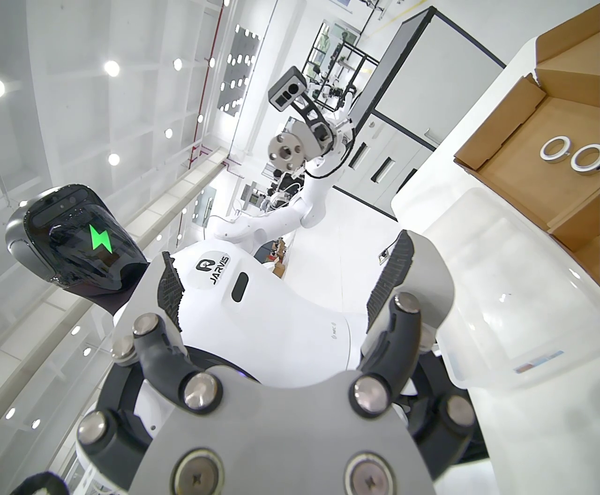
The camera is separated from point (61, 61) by 2.626m.
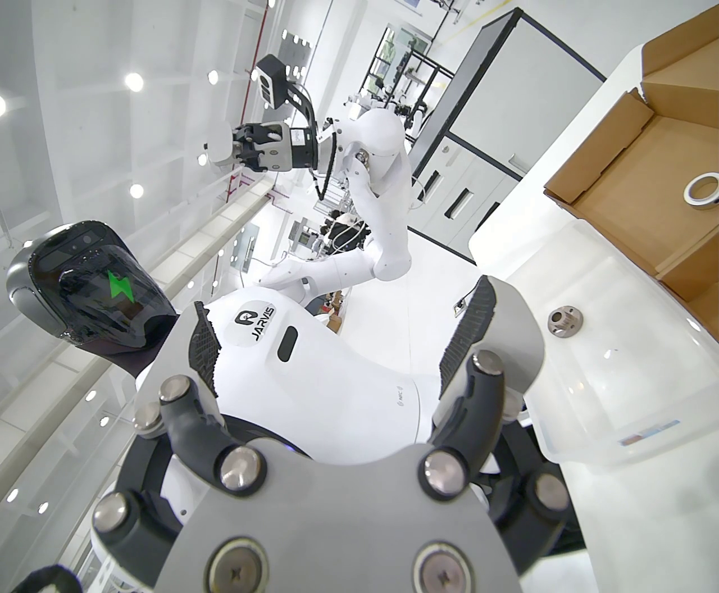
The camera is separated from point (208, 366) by 0.101m.
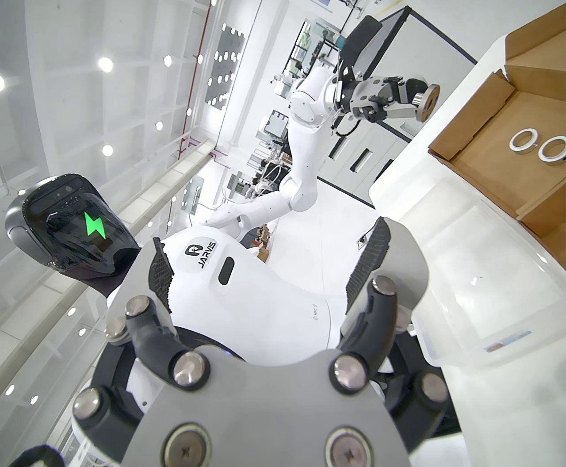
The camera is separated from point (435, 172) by 0.565m.
